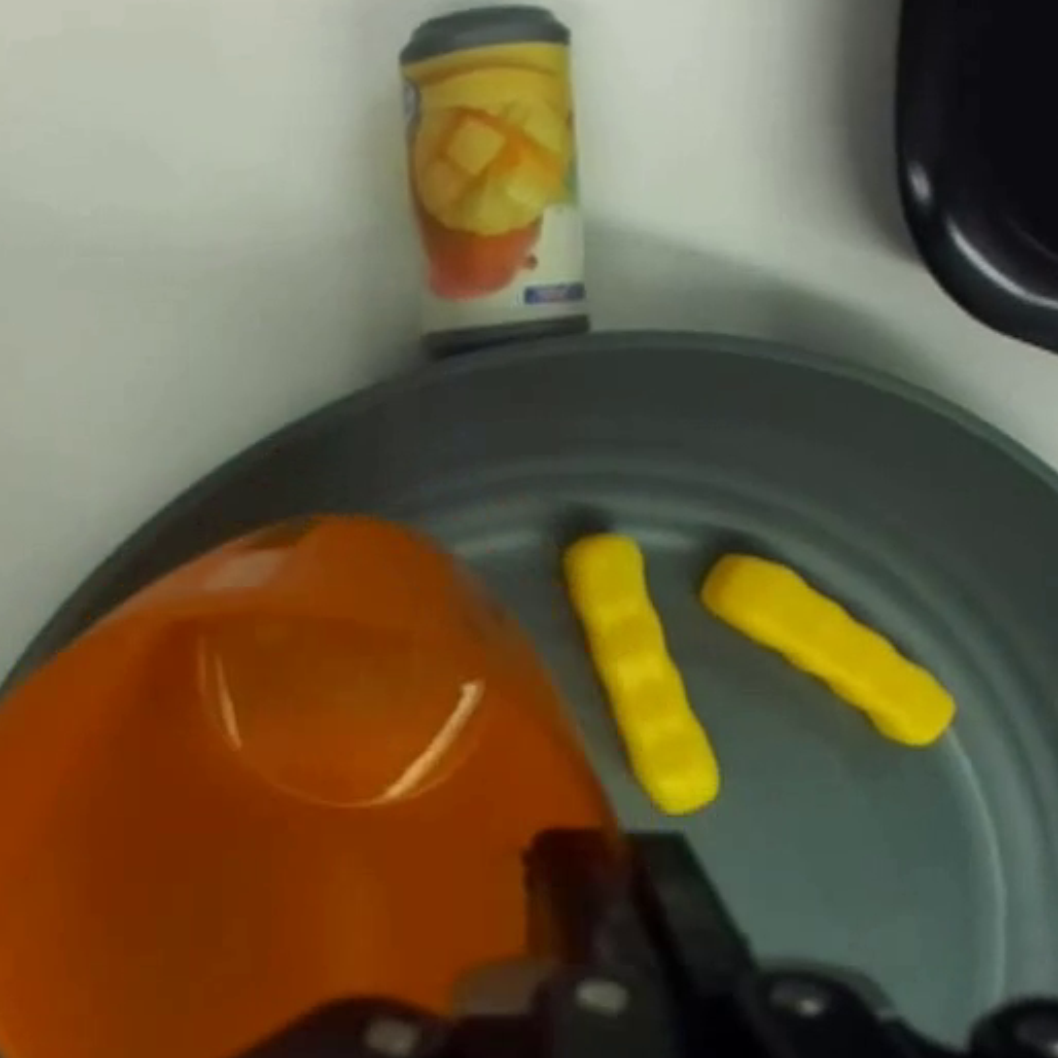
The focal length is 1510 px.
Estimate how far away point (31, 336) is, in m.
0.25
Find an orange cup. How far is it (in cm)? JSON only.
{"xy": [180, 851], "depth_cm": 20.2}
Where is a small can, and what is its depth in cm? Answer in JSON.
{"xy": [490, 110], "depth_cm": 24.5}
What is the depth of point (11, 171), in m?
0.24
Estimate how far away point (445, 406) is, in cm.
25.3
